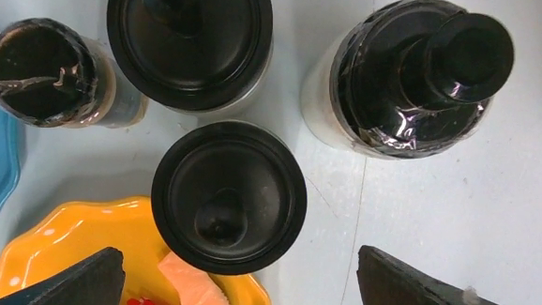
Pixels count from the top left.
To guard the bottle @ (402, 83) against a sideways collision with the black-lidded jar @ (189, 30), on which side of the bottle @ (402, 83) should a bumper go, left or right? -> Left.
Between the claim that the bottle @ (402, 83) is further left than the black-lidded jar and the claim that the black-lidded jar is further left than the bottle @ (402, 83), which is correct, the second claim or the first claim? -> The second claim.
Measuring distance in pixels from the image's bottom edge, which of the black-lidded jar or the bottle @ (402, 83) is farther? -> The black-lidded jar.
